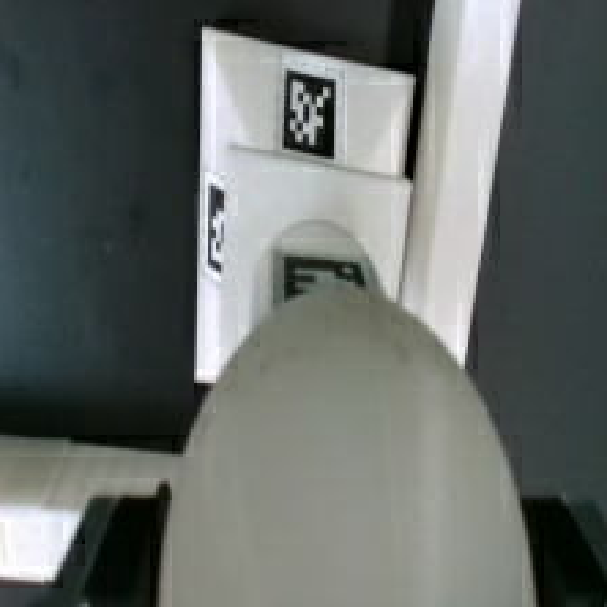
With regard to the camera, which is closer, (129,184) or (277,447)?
(277,447)

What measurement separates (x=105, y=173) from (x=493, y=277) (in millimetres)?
177

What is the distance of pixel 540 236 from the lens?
0.667 feet

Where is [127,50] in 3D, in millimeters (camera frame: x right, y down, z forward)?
(-71, -57, 174)

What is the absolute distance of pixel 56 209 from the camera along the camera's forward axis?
0.606 ft

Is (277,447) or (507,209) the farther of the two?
(507,209)

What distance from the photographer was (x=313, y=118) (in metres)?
0.171

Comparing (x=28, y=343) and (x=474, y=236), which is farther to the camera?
(x=28, y=343)

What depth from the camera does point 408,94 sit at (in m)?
0.178

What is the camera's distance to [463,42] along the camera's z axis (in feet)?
0.506

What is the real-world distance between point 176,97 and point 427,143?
0.102 m

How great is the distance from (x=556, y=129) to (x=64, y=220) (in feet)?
0.713

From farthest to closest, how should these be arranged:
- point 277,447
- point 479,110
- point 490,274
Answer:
point 490,274
point 479,110
point 277,447

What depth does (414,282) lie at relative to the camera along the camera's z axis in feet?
0.578

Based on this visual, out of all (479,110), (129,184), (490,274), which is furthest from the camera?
(490,274)

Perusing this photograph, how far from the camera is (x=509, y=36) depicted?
15.3 cm

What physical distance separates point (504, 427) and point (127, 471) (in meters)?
0.187

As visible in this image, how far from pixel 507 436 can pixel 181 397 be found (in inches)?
6.51

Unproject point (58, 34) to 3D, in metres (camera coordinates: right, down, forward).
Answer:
(-0.096, -0.060, 0.171)

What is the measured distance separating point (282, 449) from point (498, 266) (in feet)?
0.554

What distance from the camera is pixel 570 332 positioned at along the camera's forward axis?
0.215m

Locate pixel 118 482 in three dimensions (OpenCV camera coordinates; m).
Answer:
(-0.083, 0.045, 0.196)

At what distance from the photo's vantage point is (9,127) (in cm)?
17.7
